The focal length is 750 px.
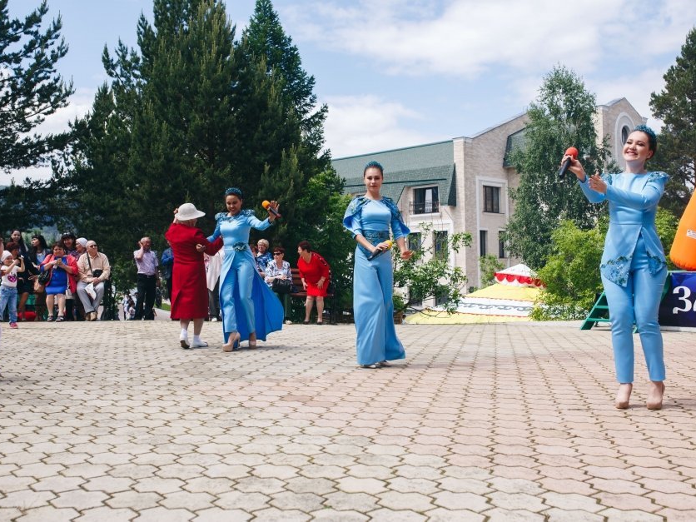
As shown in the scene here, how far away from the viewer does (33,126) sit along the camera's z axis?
2948 cm

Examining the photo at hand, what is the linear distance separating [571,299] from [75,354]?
22.1 m

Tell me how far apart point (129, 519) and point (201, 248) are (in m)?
7.14

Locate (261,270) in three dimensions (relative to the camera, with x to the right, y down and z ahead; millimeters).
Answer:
(-2021, 215, 17703)

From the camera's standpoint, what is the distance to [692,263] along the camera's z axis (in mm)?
16843

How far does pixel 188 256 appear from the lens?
414 inches

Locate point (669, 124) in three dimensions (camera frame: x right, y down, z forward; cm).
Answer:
(2231, -947, 5190)

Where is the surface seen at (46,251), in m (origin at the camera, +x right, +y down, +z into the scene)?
(-7.41, -0.22, 18.59)

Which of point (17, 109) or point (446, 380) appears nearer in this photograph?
point (446, 380)

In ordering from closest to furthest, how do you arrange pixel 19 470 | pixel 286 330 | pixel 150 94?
pixel 19 470, pixel 286 330, pixel 150 94

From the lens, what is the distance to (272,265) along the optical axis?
17.9m

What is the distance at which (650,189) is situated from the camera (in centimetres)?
590

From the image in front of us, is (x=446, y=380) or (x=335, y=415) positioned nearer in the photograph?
(x=335, y=415)

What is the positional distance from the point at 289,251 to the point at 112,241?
8.35 metres

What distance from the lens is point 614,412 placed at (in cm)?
569

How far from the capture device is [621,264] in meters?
5.86

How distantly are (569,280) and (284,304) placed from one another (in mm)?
13713

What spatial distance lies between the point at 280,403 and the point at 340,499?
2.62m

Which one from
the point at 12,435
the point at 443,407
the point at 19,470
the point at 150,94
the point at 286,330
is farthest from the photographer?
the point at 150,94

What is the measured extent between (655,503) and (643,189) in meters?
3.13

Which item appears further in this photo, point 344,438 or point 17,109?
point 17,109

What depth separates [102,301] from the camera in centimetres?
2024

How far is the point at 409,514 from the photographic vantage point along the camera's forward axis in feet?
10.9
